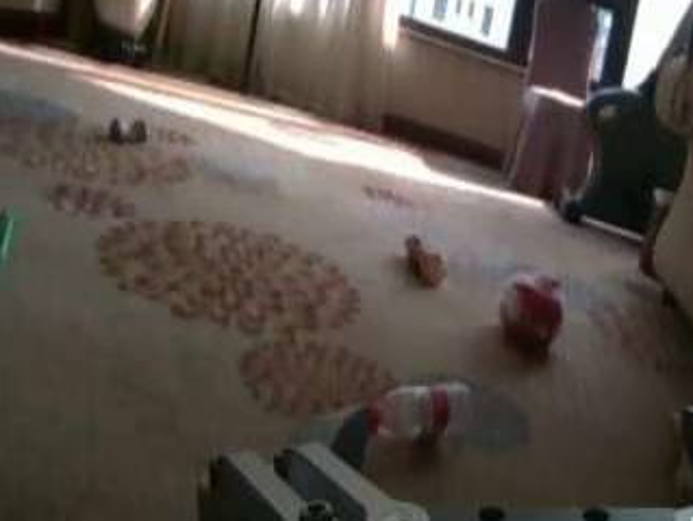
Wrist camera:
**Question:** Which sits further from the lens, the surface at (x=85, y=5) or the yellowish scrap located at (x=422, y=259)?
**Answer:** That's the surface at (x=85, y=5).

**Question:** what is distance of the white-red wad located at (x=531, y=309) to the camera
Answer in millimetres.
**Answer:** 1609 millimetres or so.

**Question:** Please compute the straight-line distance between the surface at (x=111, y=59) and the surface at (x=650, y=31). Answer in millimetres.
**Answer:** Roughly 2990 millimetres.

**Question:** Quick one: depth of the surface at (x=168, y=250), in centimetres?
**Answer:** I'd estimate 166.1 centimetres.

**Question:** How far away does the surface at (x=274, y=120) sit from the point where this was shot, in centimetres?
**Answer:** It's about 351.1 centimetres away.

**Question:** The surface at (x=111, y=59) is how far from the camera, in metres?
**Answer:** It's roughly 3.689 metres from the lens.

